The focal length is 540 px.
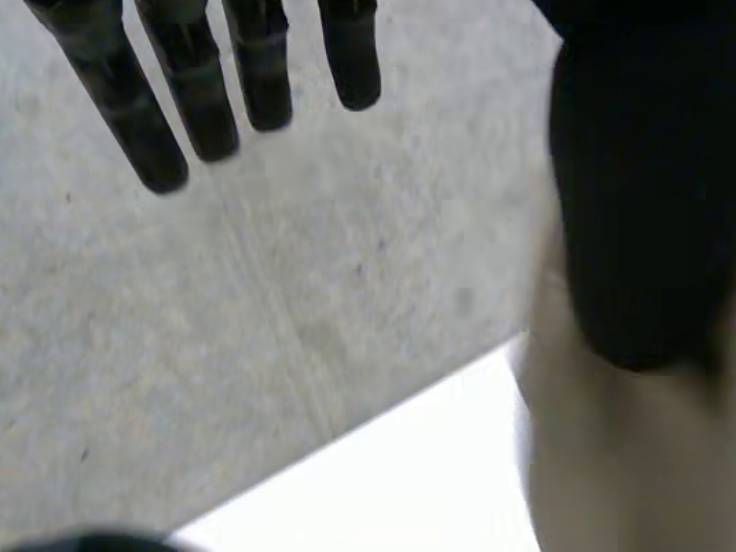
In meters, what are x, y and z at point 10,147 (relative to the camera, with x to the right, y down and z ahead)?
(-0.311, -0.111, 0.457)

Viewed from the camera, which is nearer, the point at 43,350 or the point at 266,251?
the point at 43,350

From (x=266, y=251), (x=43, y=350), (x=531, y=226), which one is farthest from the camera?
(x=531, y=226)

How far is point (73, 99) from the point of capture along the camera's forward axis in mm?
479

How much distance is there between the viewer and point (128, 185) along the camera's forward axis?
49.6 cm

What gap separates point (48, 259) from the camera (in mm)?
465

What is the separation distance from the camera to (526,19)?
2.313 feet

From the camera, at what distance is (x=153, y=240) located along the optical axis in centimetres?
50.1

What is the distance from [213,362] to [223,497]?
12.9cm

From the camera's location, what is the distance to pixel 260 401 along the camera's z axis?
534mm

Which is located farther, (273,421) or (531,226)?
(531,226)

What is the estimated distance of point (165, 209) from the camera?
1.664ft

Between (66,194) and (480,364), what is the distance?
0.46 metres

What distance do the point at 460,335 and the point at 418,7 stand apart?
1.284 feet

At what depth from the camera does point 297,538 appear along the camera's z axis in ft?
1.31

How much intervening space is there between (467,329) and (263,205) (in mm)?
276

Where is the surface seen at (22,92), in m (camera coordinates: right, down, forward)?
(-0.305, -0.162, 0.463)

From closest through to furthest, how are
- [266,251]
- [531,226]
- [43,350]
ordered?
1. [43,350]
2. [266,251]
3. [531,226]

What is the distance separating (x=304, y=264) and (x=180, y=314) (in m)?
0.13

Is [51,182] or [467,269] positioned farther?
[467,269]

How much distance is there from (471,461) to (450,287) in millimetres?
258

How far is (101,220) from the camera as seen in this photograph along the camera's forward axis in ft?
1.59

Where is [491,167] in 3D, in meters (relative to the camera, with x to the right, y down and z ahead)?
(0.152, -0.134, 0.668)
